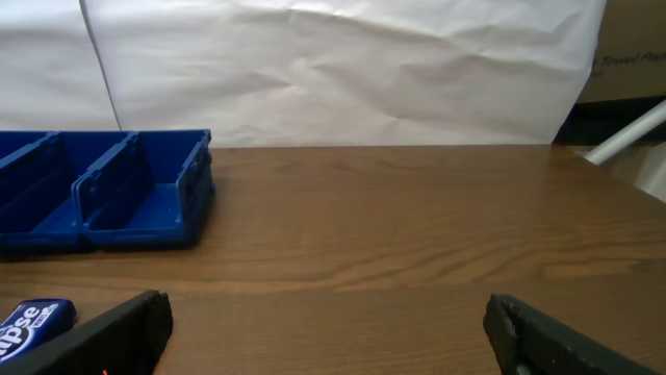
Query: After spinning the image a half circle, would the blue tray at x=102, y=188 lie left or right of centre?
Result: right
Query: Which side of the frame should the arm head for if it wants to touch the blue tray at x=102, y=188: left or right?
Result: left
